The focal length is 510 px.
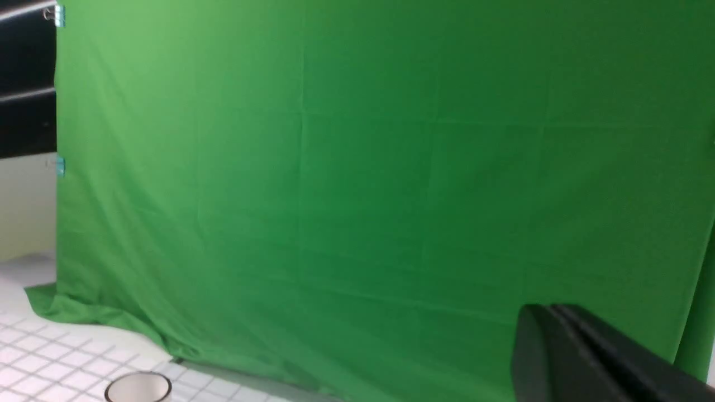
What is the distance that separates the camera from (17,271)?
1.096 meters

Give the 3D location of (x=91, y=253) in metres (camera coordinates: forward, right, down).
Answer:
(0.923, -0.500, 0.077)

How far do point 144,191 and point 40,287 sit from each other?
1.307 feet

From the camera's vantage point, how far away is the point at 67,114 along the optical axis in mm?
905

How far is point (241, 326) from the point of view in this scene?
0.811m

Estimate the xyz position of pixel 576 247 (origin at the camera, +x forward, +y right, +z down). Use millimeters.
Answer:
(621, 255, 45)

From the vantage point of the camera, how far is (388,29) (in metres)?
0.649

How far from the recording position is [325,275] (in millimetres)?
743

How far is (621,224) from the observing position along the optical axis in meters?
0.600

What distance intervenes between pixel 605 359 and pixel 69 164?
100.8 cm

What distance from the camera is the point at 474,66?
62.3 cm

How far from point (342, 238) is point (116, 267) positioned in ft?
1.443

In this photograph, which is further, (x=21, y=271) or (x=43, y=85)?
(x=21, y=271)

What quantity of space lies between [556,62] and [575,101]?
50 millimetres

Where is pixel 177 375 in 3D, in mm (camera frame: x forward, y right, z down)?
(788, -293, 255)

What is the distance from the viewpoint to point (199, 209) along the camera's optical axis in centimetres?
80.1

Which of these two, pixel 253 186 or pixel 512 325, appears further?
pixel 253 186

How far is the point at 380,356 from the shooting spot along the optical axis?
2.422 ft

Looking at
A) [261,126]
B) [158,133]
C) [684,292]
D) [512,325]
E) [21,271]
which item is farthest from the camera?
[21,271]

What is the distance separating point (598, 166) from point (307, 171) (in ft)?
1.240

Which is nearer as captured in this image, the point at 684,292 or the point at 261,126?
the point at 684,292

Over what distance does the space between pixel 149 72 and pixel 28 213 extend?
2.036ft

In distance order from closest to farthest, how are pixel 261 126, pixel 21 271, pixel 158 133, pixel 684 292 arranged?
pixel 684 292 → pixel 261 126 → pixel 158 133 → pixel 21 271
